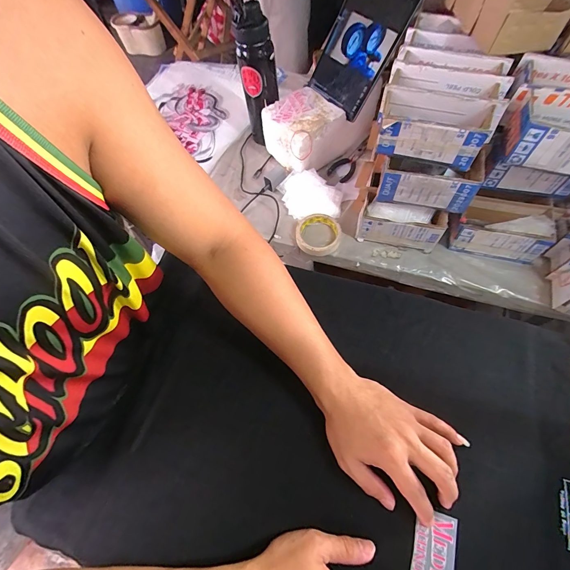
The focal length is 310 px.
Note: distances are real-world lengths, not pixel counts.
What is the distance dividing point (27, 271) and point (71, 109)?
10.3 centimetres

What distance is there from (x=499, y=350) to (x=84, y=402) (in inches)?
18.98

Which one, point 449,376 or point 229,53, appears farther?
point 229,53

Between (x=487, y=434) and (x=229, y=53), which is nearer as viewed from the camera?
(x=487, y=434)

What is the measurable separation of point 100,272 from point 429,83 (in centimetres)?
57.9

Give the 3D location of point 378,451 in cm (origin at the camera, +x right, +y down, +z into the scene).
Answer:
(9.3, 16.5, 30.2)

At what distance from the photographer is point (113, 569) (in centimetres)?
26.4

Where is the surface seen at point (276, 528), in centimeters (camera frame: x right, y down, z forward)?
(-0.9, 25.5, 31.9)

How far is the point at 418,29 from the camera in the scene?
22.23 inches

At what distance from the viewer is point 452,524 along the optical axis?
1.014ft

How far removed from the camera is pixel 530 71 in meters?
0.497

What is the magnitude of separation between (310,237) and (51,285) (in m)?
0.515

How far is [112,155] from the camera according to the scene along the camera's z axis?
8.69 inches

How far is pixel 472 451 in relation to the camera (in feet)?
1.110

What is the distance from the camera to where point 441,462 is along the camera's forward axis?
30.2 centimetres

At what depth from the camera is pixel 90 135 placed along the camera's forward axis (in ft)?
0.666

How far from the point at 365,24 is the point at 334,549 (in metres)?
0.855

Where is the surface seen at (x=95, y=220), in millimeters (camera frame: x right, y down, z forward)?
(-136, -46, 222)

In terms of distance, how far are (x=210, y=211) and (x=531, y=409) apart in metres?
0.433

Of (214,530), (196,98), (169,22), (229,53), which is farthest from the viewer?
(229,53)

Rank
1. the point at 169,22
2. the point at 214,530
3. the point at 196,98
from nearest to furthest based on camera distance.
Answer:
1. the point at 214,530
2. the point at 196,98
3. the point at 169,22

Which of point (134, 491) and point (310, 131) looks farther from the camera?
point (310, 131)

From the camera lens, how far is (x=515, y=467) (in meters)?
0.335
